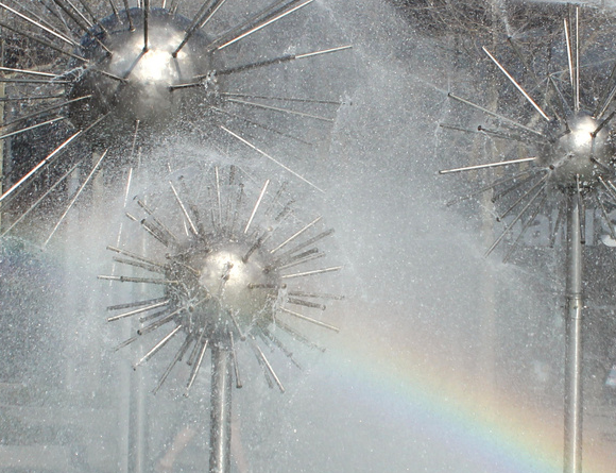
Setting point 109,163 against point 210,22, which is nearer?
point 109,163

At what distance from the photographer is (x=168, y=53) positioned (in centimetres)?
623

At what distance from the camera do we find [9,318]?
101 ft

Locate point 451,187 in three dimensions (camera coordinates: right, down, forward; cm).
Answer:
(146, -50, 1517)

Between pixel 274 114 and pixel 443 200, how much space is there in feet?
20.8

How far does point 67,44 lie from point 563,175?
2451mm

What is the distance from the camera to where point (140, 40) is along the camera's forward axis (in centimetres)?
621

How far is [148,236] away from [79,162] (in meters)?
0.85

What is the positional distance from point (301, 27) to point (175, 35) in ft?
13.0

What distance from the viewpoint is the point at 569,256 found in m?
7.16

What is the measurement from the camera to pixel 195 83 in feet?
20.6

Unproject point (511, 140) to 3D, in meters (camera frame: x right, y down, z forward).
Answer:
(1.02, -0.48, 7.54)

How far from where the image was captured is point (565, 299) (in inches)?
282

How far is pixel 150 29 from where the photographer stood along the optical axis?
624cm

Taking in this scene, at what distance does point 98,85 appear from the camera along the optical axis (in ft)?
20.5

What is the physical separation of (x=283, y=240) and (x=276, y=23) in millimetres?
3424

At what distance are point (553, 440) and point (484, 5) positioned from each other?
19.3ft

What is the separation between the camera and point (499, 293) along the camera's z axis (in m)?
22.2

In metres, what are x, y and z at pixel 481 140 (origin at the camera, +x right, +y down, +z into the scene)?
(1.34, -0.74, 11.55)
